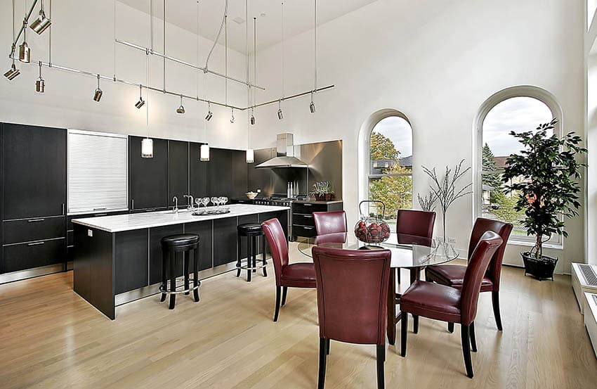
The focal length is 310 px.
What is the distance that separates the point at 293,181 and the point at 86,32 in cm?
480

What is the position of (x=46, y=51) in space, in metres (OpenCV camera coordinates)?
(-4.03, -2.28, 4.87)

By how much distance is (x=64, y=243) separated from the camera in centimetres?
457

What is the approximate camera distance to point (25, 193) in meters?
4.21

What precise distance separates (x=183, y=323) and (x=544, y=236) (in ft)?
16.5

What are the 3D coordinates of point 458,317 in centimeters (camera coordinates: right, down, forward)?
(109, 84, 208)

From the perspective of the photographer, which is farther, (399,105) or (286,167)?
(286,167)

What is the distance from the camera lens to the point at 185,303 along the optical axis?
337 centimetres

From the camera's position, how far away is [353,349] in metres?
2.42

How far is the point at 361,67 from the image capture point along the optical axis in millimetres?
6137

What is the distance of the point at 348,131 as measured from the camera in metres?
6.37

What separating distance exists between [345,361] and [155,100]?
612cm

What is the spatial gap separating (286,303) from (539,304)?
2.69 meters

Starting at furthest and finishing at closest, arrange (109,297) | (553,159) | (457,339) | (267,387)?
(553,159) > (109,297) > (457,339) > (267,387)

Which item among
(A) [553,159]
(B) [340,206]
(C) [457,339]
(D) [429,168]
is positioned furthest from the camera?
(B) [340,206]

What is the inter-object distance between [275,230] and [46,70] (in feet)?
15.9

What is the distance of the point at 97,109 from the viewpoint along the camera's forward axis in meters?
5.47

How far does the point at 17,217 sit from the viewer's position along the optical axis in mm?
4156

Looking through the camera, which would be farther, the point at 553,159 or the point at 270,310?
the point at 553,159

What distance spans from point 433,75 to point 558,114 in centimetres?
188

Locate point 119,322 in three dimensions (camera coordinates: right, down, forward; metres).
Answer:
(-1.71, 1.22, 2.91)

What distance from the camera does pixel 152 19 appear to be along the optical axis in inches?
248
